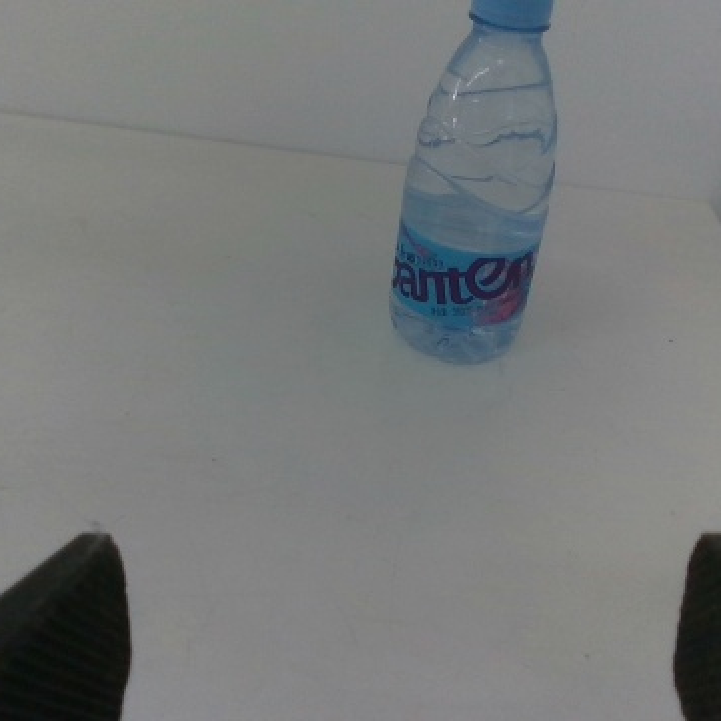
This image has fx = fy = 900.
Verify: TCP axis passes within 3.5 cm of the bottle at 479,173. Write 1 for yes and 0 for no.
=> 0
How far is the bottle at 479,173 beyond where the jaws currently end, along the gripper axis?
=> approx. 28.8 cm
